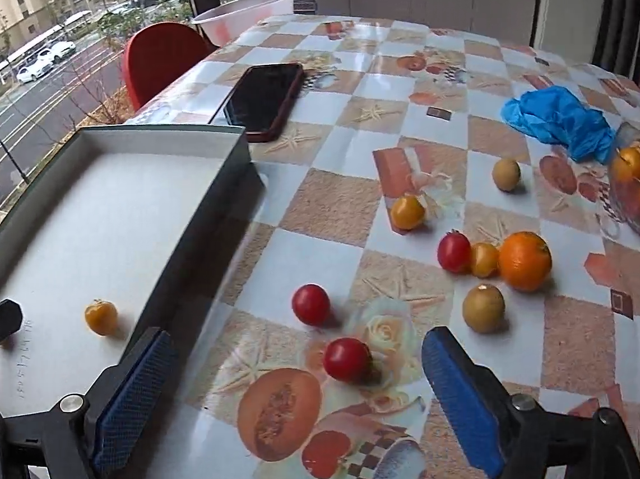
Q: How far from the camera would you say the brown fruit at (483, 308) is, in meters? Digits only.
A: 0.162
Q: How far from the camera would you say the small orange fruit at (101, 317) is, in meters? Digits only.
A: 0.185
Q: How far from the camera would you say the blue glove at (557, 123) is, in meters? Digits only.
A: 0.254
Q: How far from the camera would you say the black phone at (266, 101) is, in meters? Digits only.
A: 0.346
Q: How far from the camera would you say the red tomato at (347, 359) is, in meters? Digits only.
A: 0.159
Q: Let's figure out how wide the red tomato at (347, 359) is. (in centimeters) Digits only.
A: 2.5
